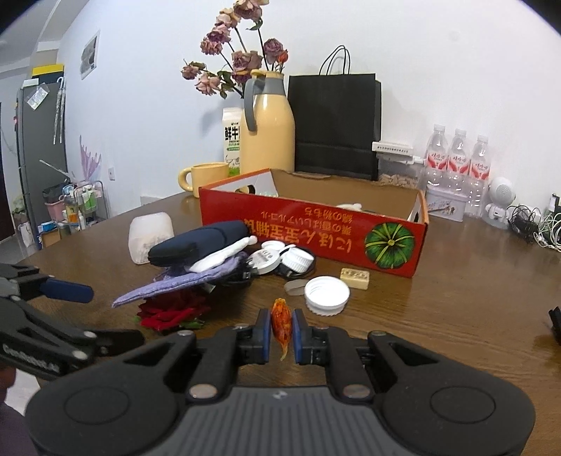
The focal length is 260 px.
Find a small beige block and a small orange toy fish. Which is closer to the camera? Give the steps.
Small beige block: at (355, 278), depth ≈ 26.9 cm
Small orange toy fish: at (281, 322), depth ≈ 12.8 cm
Comparison: 12.8 < 26.9
Closer to the camera: small orange toy fish
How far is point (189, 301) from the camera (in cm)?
20.8
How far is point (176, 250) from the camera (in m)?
0.248
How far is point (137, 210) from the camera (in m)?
0.527
